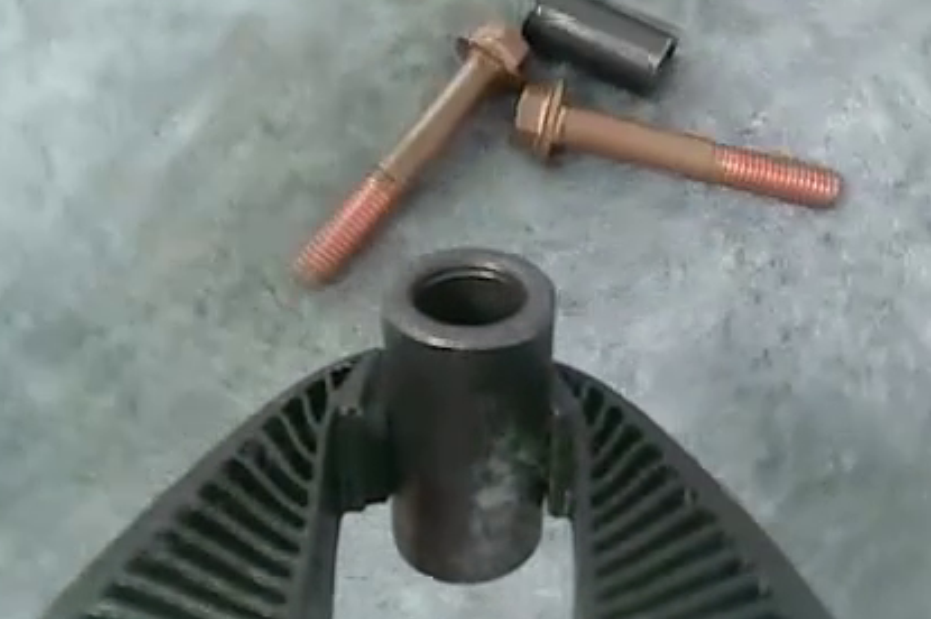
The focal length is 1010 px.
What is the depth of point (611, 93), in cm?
24.6
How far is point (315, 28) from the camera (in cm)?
25.6
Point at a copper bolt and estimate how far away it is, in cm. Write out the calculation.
Pixel: (546, 122)
Opposite edges: (518, 114), (833, 171)
Apparent span = √((833 − 518)² + (171 − 114)²) = 320 px
Real span ≈ 7.3 cm
Depth = focal length × real span ÷ apparent span = 1010 × 7.3 ÷ 320 = 23.0 cm
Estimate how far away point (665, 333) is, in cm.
22.5
